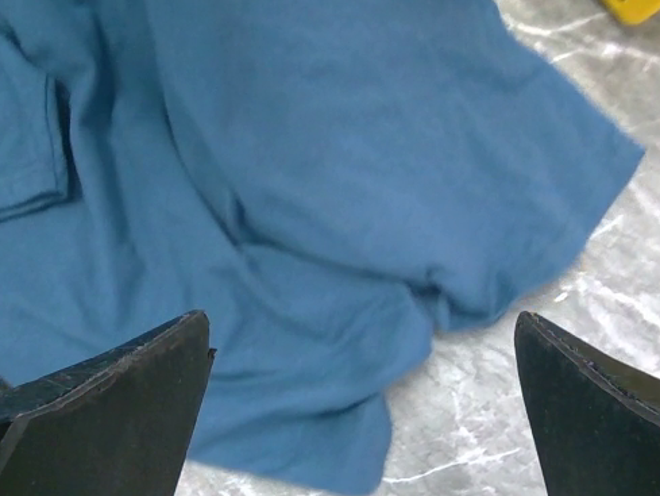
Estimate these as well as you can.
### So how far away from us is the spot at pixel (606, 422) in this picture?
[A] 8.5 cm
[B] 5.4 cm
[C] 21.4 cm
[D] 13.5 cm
[A]

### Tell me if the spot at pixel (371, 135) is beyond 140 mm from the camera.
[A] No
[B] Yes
[B]

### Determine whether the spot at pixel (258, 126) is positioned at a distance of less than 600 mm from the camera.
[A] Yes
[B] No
[A]

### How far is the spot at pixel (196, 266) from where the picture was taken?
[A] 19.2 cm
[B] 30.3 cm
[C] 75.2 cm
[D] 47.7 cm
[B]

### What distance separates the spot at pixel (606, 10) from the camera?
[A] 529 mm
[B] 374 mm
[B]

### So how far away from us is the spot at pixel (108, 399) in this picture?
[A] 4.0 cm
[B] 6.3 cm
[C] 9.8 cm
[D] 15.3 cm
[C]

